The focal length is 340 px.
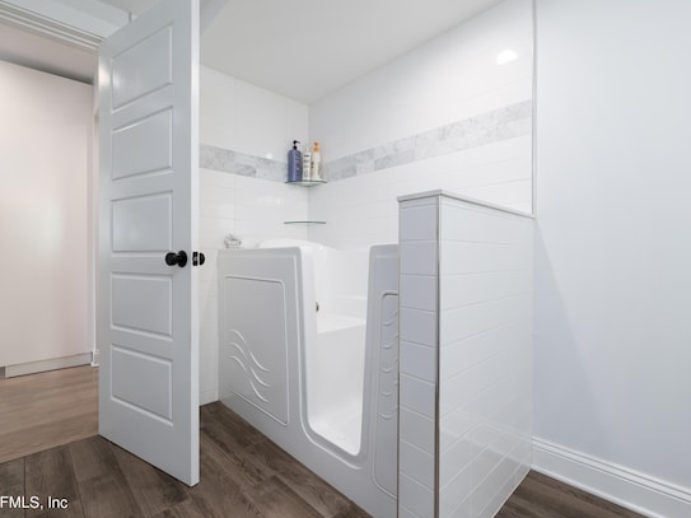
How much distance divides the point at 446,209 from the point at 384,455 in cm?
79

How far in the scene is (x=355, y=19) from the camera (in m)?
1.64

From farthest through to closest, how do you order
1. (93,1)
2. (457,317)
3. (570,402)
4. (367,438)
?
(93,1)
(570,402)
(367,438)
(457,317)

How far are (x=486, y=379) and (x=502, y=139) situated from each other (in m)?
1.03

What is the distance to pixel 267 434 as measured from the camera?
1.66 meters

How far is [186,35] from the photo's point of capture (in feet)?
4.26

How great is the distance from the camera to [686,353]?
115cm

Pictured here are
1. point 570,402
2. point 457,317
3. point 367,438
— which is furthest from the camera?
point 570,402

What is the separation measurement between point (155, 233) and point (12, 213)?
1.98 metres

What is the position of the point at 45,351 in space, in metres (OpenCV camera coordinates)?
(-2.28, 0.70, 2.56)

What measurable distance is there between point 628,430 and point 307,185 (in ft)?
6.97

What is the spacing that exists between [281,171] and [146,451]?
5.79 ft

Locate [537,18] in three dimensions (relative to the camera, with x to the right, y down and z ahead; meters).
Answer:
(0.81, -1.02, 1.47)

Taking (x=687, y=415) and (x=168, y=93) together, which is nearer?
(x=687, y=415)

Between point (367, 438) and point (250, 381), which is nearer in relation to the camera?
point (367, 438)

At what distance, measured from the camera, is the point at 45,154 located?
2.57 metres

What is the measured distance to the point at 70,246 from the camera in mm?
2681

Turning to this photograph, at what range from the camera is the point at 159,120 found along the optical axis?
4.57 ft

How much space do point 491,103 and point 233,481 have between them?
1.91 metres

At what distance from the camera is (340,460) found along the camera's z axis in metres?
1.27

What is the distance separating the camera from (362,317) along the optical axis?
194cm

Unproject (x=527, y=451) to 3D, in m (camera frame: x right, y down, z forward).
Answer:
(0.73, 0.78, 1.42)

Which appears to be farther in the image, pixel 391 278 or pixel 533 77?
pixel 533 77
